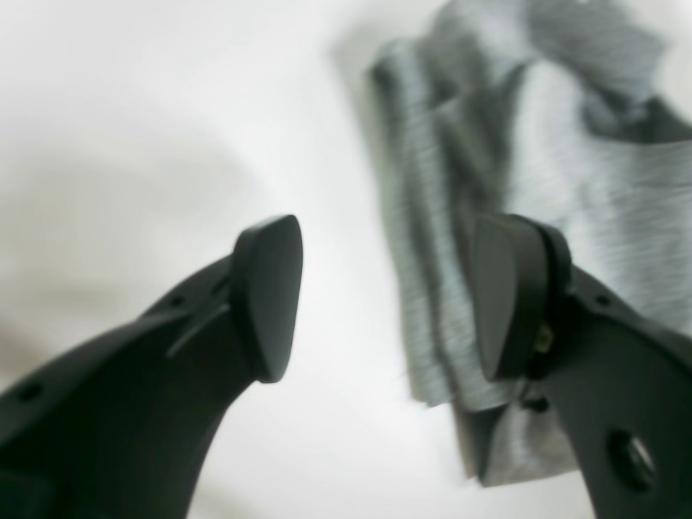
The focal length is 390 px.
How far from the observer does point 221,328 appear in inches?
3.23

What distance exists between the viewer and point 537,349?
8.3 cm

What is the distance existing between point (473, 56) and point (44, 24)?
20.0cm

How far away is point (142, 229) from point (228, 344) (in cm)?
12.7

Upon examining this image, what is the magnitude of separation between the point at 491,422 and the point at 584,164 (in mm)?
152

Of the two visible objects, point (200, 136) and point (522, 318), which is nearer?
point (522, 318)

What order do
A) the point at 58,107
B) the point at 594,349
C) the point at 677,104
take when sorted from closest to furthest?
the point at 594,349 → the point at 58,107 → the point at 677,104

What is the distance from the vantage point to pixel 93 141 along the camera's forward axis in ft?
0.623

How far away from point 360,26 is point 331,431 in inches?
8.59

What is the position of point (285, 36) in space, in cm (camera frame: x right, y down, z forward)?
(-3.1, -11.8, 21.4)

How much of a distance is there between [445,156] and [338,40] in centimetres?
8.9

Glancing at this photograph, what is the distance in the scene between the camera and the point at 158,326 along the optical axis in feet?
0.232

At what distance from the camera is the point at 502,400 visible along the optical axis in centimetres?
19.5

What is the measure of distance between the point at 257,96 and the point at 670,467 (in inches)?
8.39

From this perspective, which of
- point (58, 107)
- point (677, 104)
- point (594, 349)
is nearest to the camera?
point (594, 349)

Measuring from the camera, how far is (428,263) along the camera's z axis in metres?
0.202

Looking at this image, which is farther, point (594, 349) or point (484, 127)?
point (484, 127)

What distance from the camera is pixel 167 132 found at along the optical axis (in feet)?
0.645

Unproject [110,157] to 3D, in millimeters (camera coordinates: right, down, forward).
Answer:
(-104, -46, 190)

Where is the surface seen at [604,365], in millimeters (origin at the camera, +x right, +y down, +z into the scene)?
(48, 20, 66)

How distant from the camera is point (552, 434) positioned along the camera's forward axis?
196 millimetres

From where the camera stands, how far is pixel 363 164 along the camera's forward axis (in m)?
0.211

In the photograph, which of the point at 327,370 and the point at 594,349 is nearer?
the point at 594,349
